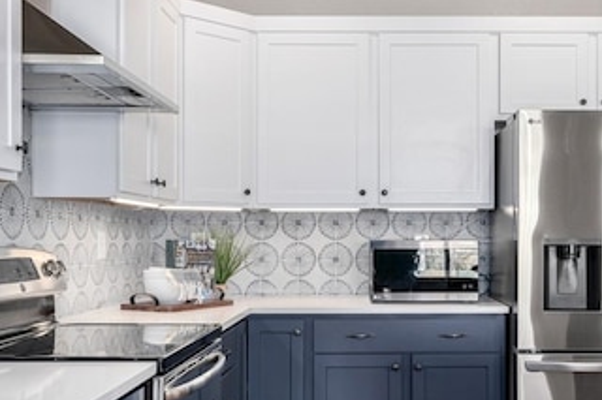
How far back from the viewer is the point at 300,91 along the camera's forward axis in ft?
12.1

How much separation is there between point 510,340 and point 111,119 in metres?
1.98

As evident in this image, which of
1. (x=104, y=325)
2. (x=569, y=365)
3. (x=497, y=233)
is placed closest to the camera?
(x=104, y=325)

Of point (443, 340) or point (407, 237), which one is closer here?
point (443, 340)

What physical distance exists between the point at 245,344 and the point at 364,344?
548mm

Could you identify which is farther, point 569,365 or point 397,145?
point 397,145

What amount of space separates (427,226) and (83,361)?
7.86 feet

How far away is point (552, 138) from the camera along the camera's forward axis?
313 cm

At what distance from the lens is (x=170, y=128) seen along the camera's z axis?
332 cm

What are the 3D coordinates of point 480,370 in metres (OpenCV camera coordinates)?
(0.84, 0.80, 3.24)

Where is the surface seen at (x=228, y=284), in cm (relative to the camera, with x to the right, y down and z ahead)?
(-39, 47, 400)

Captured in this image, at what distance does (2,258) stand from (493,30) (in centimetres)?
253

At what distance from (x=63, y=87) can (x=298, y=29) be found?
164 centimetres

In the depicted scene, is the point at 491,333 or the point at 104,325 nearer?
the point at 104,325

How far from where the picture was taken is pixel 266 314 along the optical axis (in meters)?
3.33

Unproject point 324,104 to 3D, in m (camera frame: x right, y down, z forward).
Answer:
(0.13, -0.49, 3.68)

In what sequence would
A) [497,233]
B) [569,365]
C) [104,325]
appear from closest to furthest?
[104,325] < [569,365] < [497,233]

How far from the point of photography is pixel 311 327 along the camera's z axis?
10.9 feet

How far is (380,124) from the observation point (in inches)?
144

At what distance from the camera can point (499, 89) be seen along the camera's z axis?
3.60 m

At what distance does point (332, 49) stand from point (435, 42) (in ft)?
1.74

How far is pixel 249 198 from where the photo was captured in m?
3.67

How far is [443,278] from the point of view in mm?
3530
